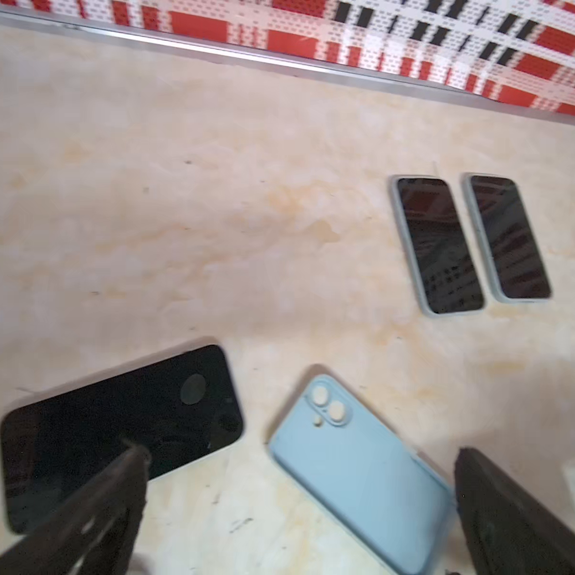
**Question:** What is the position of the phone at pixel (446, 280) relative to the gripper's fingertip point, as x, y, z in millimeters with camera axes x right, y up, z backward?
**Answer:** [145, 54, -229]

